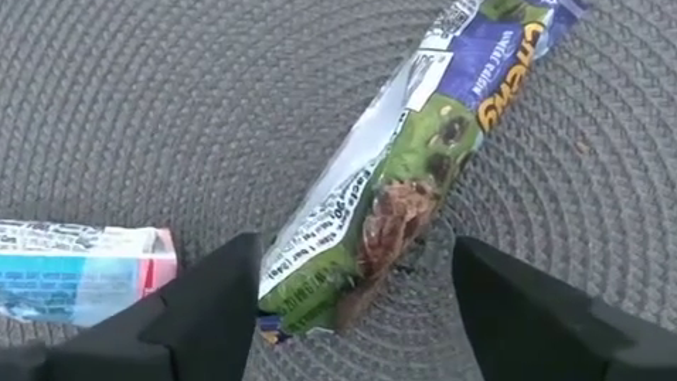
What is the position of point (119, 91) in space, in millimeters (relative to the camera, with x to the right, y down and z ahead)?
(-76, -34, 155)

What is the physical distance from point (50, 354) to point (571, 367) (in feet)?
0.213

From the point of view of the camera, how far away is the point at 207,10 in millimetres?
155

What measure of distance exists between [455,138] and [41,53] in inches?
5.76

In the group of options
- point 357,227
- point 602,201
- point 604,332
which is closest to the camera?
point 604,332

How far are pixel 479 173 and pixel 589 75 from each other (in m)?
0.045

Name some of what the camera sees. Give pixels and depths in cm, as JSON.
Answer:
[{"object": "green-and-purple granola bar", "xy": [422, 143], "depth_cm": 12.0}]

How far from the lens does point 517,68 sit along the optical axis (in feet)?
0.402

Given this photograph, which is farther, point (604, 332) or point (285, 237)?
point (285, 237)

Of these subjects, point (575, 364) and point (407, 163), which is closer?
point (575, 364)

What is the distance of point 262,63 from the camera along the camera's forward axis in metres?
0.152

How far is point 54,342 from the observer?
0.495ft

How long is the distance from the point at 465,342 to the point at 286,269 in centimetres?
6.1

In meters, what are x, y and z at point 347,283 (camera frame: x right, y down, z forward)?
(0.002, 0.025, 0.122)

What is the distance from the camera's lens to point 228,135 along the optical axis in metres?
0.151

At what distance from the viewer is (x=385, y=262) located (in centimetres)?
12.3

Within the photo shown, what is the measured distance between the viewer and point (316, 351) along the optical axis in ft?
0.474

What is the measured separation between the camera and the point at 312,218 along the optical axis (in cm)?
12.6
